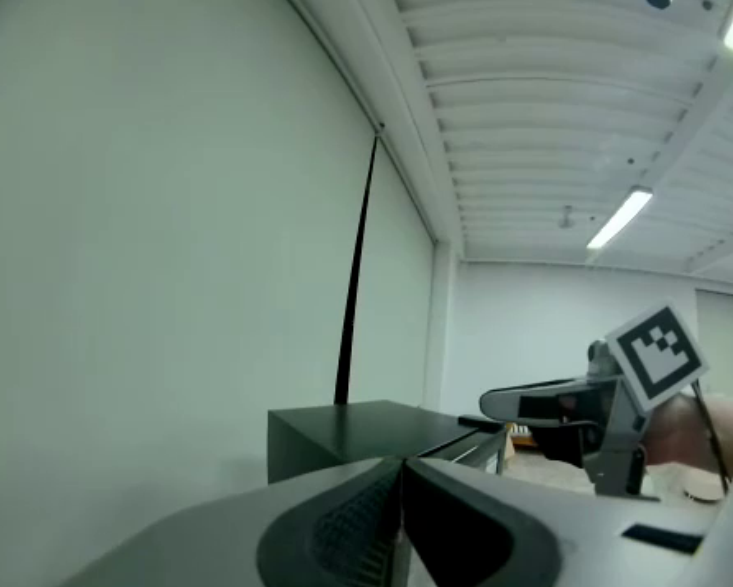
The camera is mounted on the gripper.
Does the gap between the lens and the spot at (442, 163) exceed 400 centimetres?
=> No.
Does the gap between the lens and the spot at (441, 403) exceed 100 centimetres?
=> Yes.
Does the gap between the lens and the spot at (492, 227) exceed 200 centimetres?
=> Yes.
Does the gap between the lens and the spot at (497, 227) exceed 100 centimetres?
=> Yes.
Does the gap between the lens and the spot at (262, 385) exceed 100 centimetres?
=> No.
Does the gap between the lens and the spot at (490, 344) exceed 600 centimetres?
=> No.
